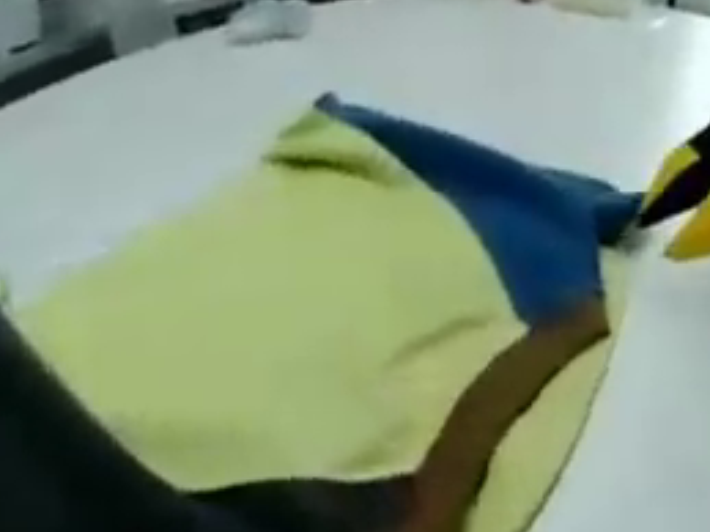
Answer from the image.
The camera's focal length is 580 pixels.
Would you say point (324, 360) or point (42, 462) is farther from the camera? point (324, 360)
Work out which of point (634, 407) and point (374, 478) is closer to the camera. point (374, 478)
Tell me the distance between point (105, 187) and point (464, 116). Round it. approximately 11 inches
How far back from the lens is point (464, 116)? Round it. approximately 18 inches
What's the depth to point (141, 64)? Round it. approximately 30 inches
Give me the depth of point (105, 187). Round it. approximately 15 inches
